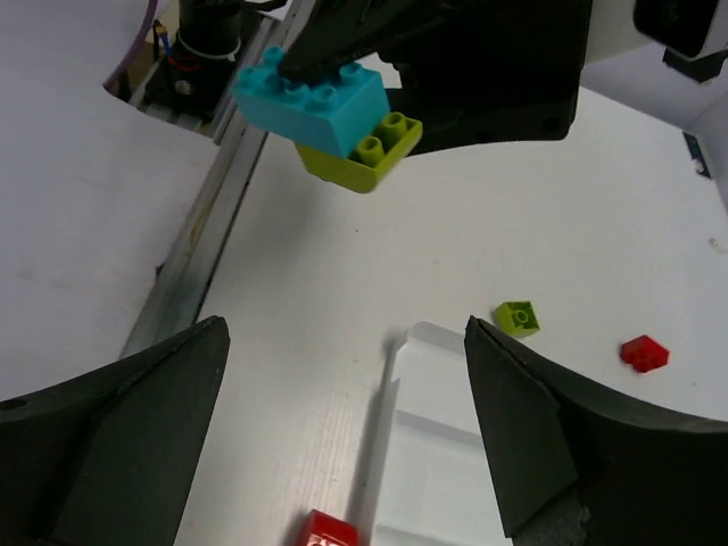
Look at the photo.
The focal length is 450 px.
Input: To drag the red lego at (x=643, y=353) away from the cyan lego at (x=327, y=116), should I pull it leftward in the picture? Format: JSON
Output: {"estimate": "no"}
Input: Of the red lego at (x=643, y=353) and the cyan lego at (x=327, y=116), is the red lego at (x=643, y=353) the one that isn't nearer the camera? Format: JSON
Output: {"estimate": "yes"}
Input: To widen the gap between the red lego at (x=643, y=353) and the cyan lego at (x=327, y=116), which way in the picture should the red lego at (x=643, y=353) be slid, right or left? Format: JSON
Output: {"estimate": "right"}
